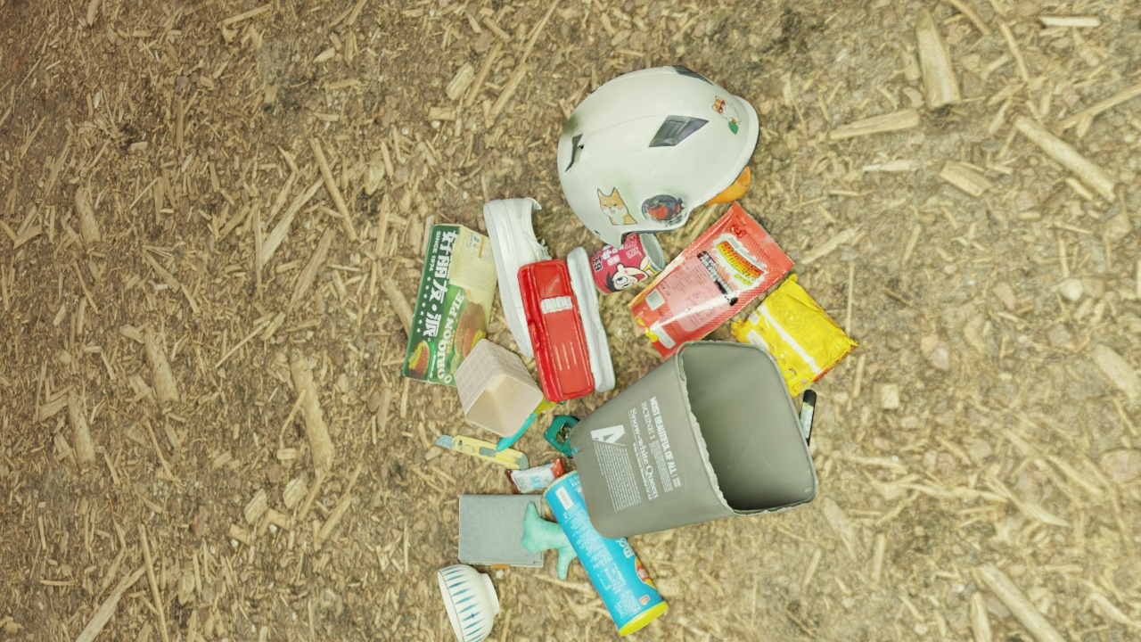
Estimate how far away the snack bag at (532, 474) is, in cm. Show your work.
Opposite edges: (509, 483), (567, 469)
Real size parallel to the image plane ≈ 8.5 cm
Size in pixels = sqrt((567 - 509)^2 + (483 - 469)^2) = 60 px
Focal length ≈ 820 px
Depth = focal length * real size / size in pixels = 820 * 8.5 / 60 = 116.2 cm
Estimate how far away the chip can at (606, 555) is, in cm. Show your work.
Opposite edges: (562, 476), (646, 625)
Real size parallel to the image plane ≈ 22.5 cm
Size in pixels = sqrt((646 - 562)^2 + (625 - 476)^2) = 171 px
Depth = focal length * real size / size in pixels = 820 * 22.5 / 171 = 107.9 cm
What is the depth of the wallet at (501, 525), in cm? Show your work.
Opposite edges: (458, 555), (543, 555)
Real size parallel to the image plane ≈ 12.4 cm
Size in pixels = 543 - 458 = 85 px
Depth = focal length * real size / size in pixels = 820 * 12.4 / 85 = 119.6 cm
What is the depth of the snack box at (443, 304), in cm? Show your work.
Opposite edges: (470, 228), (437, 383)
Real size parallel to the image plane ≈ 24.4 cm
Size in pixels = sqrt((470 - 437)^2 + (383 - 228)^2) = 158 px
Depth = focal length * real size / size in pixels = 820 * 24.4 / 158 = 126.6 cm
